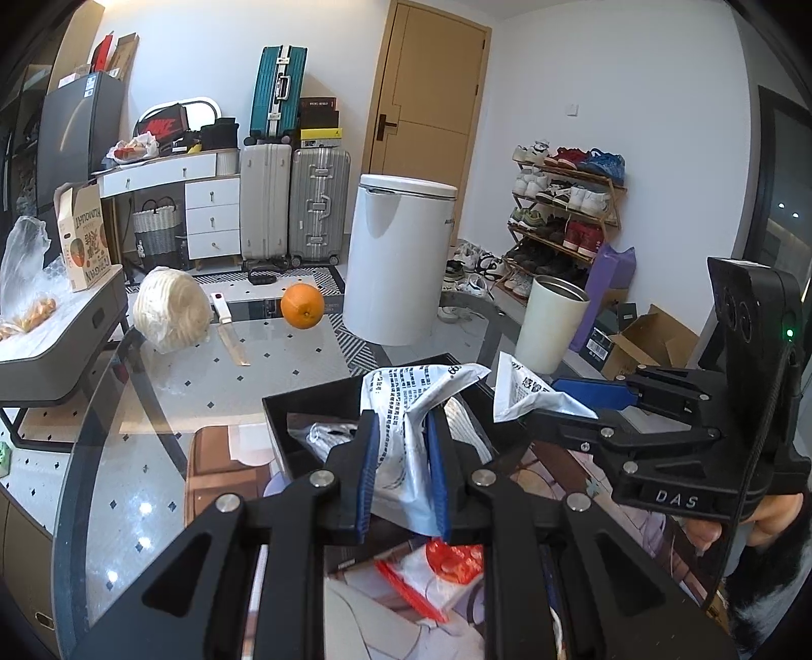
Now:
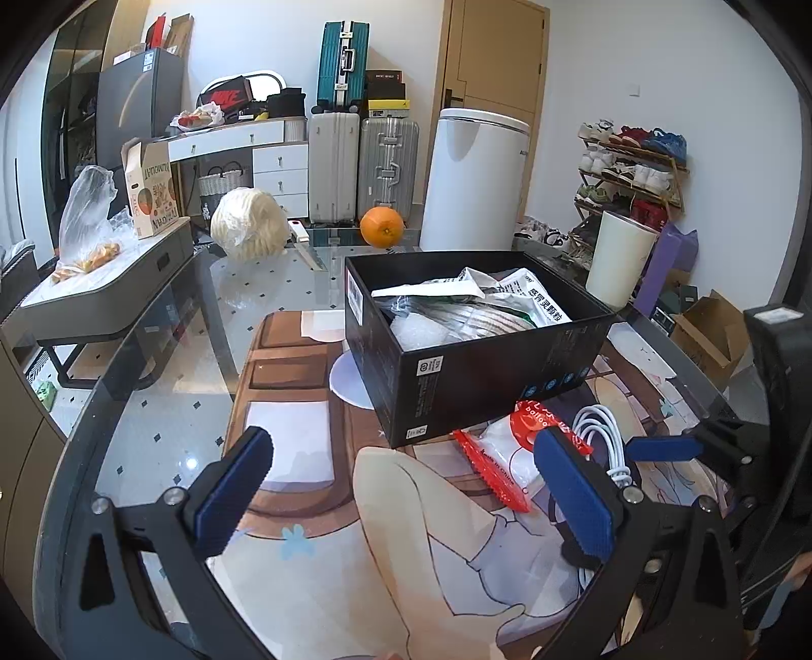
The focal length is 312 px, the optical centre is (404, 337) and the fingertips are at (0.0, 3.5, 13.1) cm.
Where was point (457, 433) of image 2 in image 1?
[380, 563]
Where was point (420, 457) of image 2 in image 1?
[351, 581]
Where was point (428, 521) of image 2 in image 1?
[364, 634]
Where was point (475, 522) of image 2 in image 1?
[403, 632]
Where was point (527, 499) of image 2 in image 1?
[444, 614]
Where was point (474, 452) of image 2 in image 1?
[396, 581]
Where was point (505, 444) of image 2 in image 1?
[421, 574]
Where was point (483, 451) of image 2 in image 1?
[403, 580]
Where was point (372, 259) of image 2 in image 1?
[282, 396]
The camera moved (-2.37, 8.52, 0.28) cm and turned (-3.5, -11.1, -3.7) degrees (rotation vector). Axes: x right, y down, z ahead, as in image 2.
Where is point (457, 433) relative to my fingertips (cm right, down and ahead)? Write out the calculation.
Same point in image 1: (380, 563)
Lens distortion: too large to triangulate
Depth ≈ 17.7 cm
Right of the camera ≈ 3.1 cm
Down from the camera ≈ 5.7 cm
From the fingertips = (right, down, depth) - fingertips = (3.1, 5.7, 17.7) - (0.0, 3.5, 13.1) = (3.1, 2.2, 4.6) cm
Between the fingers? no
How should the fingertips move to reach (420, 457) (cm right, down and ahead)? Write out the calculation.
Same point in image 1: (351, 581)
Lens distortion: too large to triangulate
Depth ≈ 17.6 cm
Right of the camera ≈ 1.0 cm
Down from the camera ≈ 7.1 cm
From the fingertips = (right, down, depth) - fingertips = (1.0, 7.1, 17.6) - (0.0, 3.5, 13.1) = (1.0, 3.6, 4.5) cm
Between the fingers? no
